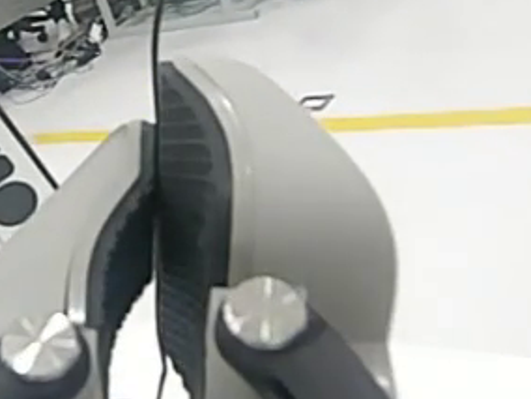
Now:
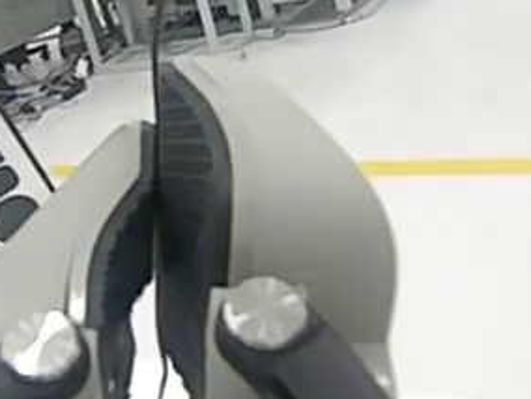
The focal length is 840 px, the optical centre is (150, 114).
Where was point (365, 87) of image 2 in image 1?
[379, 40]
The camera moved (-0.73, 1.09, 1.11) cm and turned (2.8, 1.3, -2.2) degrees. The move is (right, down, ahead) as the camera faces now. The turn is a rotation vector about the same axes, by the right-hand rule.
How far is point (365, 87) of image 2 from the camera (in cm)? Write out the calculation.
Same point in image 1: (379, 40)
Lens distortion: small
Without the rotation = (379, 40) rotated by (-2.8, -1.3, 2.2) degrees = (360, 90)
Shift in x = 360 - 365 = -5 px, too small to triangulate
Estimated depth: about 317.8 cm
